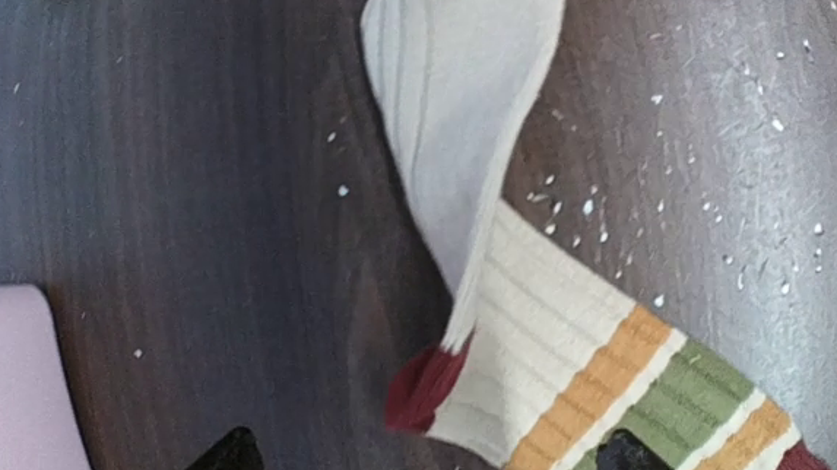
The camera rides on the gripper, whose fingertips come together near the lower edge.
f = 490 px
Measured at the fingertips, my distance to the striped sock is 7.9 centimetres.
